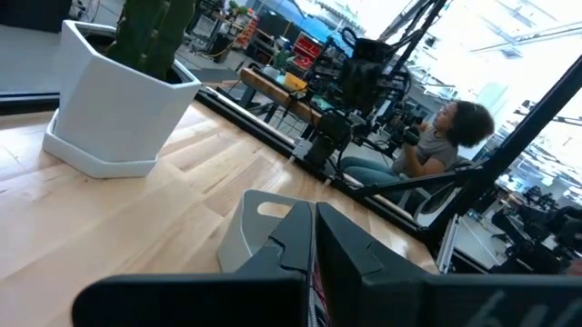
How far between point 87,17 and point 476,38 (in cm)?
504.3

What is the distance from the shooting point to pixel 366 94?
1.970ft

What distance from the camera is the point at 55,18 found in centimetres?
271.5

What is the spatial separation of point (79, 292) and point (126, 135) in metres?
0.168

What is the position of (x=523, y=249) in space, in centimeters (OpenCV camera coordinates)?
(59.3, 21.5, 75.0)

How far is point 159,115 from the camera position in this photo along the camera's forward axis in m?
0.334

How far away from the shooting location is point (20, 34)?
7.861ft

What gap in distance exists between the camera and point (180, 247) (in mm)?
322

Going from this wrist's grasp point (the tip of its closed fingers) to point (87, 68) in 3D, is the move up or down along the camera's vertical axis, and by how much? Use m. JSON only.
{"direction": "up", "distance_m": 0.113}

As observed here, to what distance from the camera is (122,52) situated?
1.016ft

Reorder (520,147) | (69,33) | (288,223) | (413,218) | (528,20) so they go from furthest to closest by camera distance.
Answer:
(528,20) → (413,218) → (520,147) → (69,33) → (288,223)

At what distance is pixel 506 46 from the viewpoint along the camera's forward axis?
13.556 feet

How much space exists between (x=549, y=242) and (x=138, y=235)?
896 mm

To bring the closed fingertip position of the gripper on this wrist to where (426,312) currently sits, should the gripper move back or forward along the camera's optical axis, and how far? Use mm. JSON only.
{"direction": "back", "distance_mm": 74}

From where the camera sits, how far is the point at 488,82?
4.363 metres

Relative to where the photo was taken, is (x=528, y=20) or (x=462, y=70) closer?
(x=528, y=20)

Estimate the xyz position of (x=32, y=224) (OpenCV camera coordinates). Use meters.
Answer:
(-0.226, 0.051, 0.253)

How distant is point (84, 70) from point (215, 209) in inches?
8.75

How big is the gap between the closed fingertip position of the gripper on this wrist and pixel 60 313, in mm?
223

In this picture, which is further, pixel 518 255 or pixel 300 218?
pixel 518 255

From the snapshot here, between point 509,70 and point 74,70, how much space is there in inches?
209.84

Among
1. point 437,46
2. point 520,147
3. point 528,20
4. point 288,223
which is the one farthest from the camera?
point 437,46

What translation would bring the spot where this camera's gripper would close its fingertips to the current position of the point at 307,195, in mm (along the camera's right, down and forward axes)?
(21, 44, 516)

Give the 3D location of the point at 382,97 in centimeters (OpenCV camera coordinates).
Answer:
(18.1, -13.8, 59.5)

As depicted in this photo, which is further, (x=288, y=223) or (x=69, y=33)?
(x=69, y=33)

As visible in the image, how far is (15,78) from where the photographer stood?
1.857 meters

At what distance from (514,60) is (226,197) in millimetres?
5185
